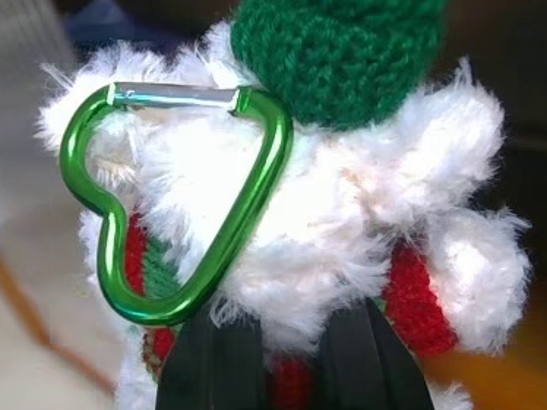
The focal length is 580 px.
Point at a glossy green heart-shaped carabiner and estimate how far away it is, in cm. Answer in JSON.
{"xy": [252, 103], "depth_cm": 8.8}
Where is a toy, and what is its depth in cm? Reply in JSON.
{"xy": [369, 218], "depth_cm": 8.8}
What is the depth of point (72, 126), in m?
0.099
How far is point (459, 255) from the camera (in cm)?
9.2
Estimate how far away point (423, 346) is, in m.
0.094
